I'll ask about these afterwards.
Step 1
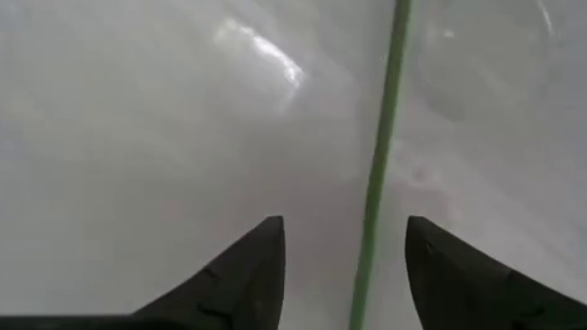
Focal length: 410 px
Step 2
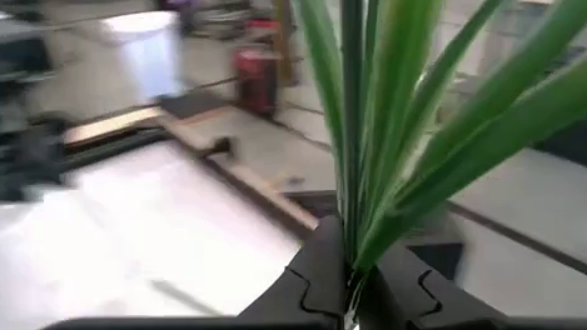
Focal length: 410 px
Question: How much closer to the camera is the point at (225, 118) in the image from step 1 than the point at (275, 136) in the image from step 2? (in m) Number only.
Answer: 2.524

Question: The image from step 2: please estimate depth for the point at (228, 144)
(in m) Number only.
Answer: 0.717

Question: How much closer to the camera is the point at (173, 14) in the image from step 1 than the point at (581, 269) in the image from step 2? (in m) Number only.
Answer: 1.462

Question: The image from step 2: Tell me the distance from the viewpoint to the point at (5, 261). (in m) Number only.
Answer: 0.508

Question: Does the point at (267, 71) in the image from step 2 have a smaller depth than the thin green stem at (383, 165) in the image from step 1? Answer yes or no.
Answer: No.

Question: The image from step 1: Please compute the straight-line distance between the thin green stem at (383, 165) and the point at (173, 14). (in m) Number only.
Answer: 0.077

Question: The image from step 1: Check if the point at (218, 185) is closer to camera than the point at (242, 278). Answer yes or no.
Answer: No.

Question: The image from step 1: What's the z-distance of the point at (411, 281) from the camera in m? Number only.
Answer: 0.099

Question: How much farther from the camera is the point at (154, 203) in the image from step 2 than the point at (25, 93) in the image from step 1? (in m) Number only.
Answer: 0.489

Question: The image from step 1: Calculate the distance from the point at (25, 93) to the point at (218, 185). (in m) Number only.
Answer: 0.064

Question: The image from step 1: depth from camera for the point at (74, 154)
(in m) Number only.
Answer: 0.122

